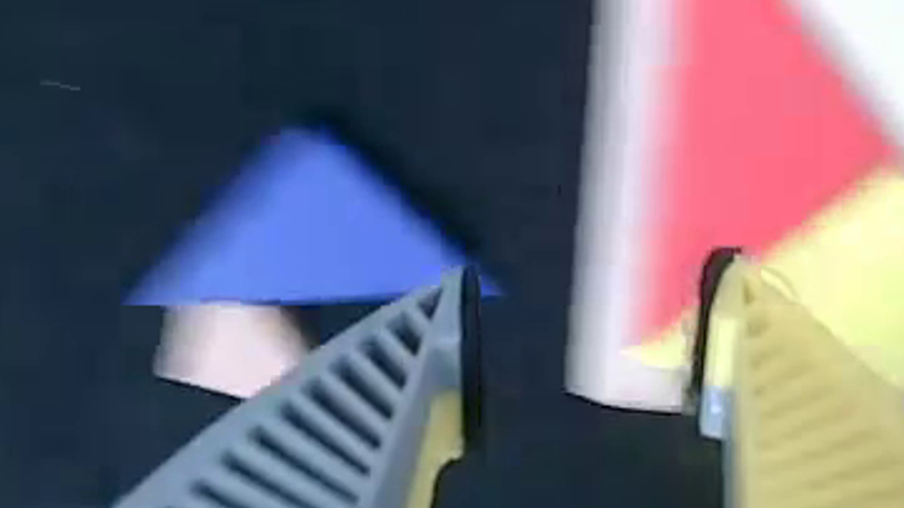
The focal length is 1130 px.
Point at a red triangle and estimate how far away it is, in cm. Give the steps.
Pixel: (770, 133)
Opposite edges: (658, 110), (885, 135)
Span in pixels = √((885 − 658)² + (135 − 110)²) = 228 px
True span ≈ 4.6 cm
Depth = focal length × true span ÷ span in pixels = 1130 × 4.6 ÷ 228 = 22.8 cm
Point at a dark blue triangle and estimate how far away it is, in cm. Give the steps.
Pixel: (306, 226)
Opposite edges: (296, 131), (296, 304)
Span in pixels = 304 − 131 = 173 px
True span ≈ 3.5 cm
Depth = focal length × true span ÷ span in pixels = 1130 × 3.5 ÷ 173 = 22.9 cm
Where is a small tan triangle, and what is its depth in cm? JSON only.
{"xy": [236, 351], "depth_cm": 23.9}
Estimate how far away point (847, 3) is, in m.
0.22
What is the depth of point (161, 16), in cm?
21.5
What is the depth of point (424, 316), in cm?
11.9
